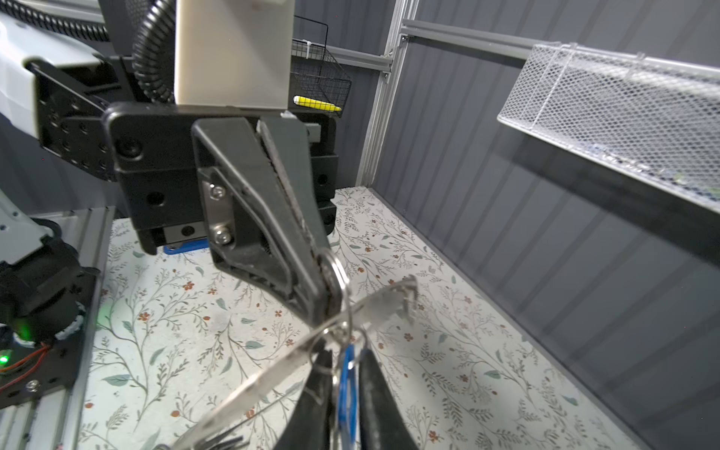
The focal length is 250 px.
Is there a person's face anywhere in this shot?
No, no face is visible.
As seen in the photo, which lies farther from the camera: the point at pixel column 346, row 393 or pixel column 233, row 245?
Farther: pixel column 233, row 245
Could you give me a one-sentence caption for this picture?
A robot arm with a dark gripper works above a floral-patterned surface beside grey panelled walls.
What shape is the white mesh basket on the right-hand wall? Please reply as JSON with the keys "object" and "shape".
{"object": "white mesh basket", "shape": "long and rectangular"}
